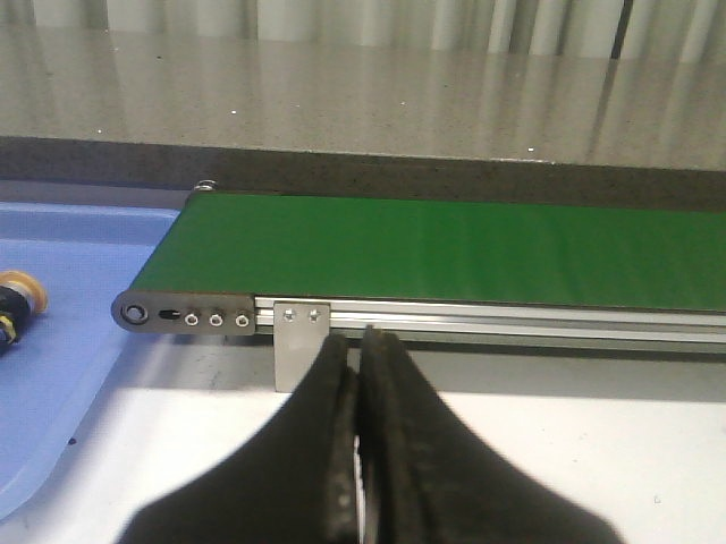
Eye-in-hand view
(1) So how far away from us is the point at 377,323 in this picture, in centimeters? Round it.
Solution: About 33 cm.
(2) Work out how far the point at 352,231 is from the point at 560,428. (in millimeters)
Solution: About 190 mm.
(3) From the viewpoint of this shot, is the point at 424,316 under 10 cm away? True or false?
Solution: False.
